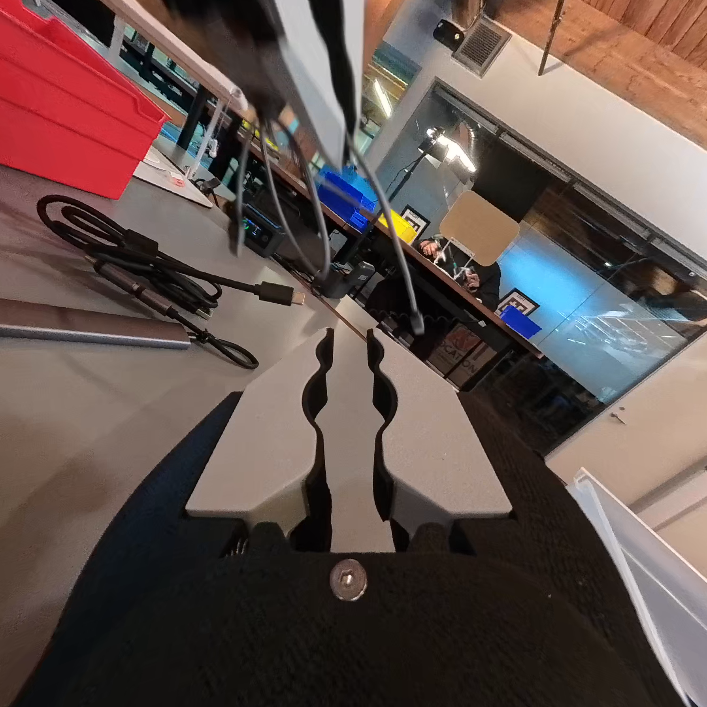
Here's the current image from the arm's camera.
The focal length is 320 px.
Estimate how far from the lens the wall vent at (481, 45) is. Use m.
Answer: 3.3m
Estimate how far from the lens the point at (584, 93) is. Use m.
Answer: 3.1m
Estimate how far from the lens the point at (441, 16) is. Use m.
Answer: 3.4m
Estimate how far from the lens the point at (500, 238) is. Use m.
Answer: 1.5m
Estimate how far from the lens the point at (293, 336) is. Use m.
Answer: 0.4m
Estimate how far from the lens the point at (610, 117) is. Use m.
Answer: 3.0m
